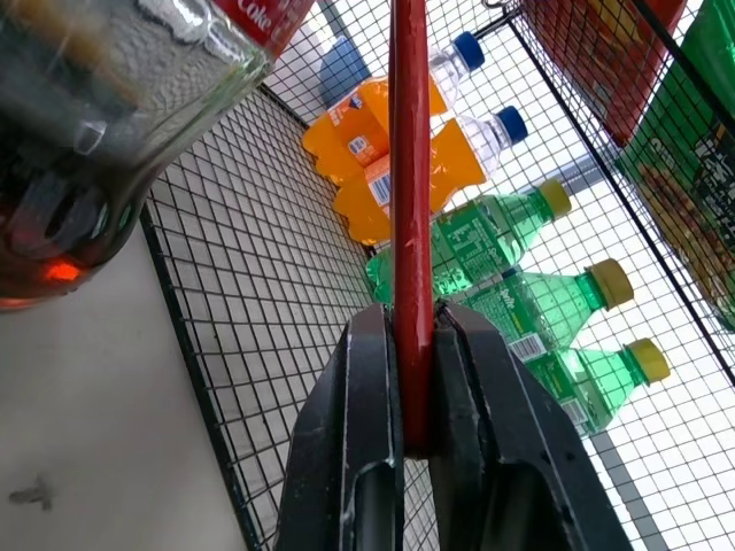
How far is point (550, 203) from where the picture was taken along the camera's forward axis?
1.086ft

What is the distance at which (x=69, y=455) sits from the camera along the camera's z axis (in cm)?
10.5

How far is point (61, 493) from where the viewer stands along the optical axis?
0.10 meters

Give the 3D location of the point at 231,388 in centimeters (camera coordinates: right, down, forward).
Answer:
(-4.8, 4.1, 16.3)

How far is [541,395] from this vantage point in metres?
0.07

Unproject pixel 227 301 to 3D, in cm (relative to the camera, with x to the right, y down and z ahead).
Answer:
(-5.6, 1.1, 18.5)

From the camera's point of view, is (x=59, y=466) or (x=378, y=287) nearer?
(x=59, y=466)

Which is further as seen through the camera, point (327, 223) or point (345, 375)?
point (327, 223)

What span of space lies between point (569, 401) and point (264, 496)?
0.763 ft

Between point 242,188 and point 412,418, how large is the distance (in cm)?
19.4

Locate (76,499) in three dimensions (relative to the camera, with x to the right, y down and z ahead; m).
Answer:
(-0.066, 0.051, 0.101)

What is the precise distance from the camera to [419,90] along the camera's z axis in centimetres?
8.1

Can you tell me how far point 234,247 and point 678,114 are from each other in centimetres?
23.2

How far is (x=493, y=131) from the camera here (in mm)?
350

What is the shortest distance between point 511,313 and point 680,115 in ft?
0.47

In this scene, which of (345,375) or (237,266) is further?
(237,266)

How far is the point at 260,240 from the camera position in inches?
9.18

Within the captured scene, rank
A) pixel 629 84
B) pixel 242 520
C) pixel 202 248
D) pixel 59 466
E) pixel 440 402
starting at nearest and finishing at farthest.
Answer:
1. pixel 440 402
2. pixel 59 466
3. pixel 242 520
4. pixel 202 248
5. pixel 629 84

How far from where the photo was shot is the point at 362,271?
366 millimetres

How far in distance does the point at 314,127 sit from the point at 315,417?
0.34 m

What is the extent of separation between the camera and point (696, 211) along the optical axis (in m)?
0.26

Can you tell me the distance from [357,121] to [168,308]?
0.24m

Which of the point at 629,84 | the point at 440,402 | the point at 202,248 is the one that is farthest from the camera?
the point at 629,84
